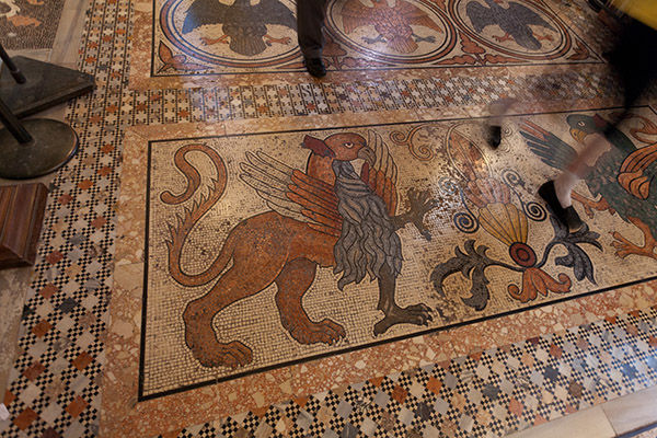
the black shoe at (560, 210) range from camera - 1.81 m
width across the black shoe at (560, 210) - 0.08 m
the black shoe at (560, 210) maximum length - 0.24 m
